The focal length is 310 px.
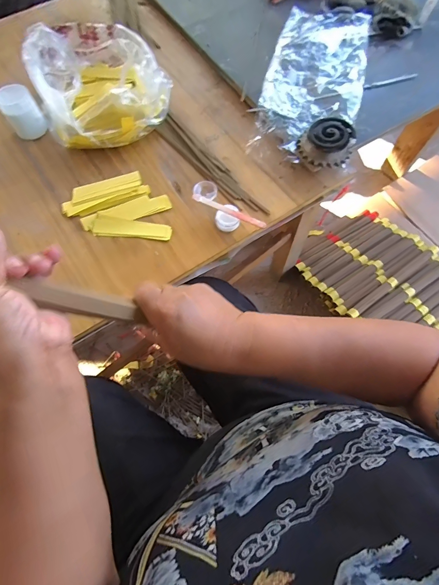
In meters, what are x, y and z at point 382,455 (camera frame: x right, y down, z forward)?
(0.106, 0.106, 0.202)

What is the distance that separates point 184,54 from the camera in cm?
63.9

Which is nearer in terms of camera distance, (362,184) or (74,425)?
(74,425)

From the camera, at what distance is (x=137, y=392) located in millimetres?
801

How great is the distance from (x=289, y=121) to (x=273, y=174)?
0.10 m

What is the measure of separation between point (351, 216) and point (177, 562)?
1.04 m

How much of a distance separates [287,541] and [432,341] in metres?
0.20

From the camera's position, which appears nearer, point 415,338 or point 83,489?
point 83,489

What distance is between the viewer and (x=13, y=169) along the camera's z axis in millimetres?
545

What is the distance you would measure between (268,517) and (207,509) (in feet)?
0.16

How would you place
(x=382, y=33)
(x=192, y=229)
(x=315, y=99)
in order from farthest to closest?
(x=382, y=33), (x=315, y=99), (x=192, y=229)

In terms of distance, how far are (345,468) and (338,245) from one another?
0.79m

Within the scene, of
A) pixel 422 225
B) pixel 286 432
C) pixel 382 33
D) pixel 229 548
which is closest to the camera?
pixel 229 548

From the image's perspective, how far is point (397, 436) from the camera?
0.22 m

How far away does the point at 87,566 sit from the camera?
0.22 metres

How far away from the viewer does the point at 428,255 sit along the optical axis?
803mm

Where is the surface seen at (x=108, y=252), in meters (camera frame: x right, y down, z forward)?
(-0.171, -0.062, 0.482)

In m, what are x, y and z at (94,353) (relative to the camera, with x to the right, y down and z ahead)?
(-0.337, 0.163, 0.841)

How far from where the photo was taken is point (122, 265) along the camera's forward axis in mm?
475

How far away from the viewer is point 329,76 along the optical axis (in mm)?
568

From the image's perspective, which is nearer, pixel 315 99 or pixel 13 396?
pixel 13 396

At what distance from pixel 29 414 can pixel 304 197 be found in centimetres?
47.3

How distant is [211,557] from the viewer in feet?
0.62
